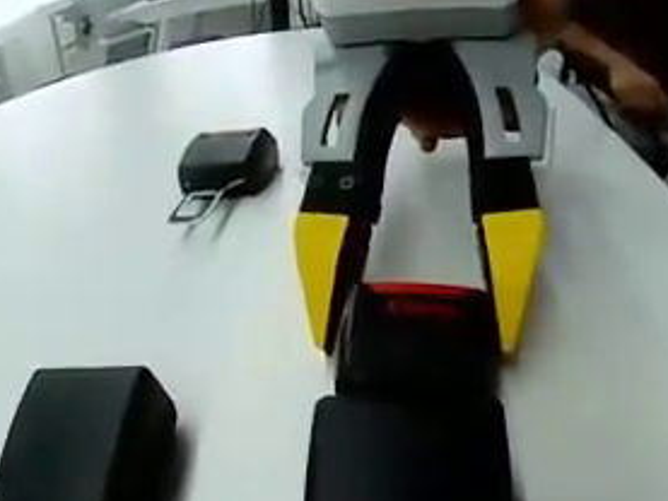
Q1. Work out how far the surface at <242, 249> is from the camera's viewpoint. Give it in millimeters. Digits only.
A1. 244

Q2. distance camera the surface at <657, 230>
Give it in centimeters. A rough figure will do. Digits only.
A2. 24

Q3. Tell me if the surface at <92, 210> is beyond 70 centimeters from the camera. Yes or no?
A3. no

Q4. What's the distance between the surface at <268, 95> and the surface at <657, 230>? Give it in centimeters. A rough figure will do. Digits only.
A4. 33

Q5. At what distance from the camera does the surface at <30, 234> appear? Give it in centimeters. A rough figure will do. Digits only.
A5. 30

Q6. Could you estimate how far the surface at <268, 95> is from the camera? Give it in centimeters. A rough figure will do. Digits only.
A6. 44

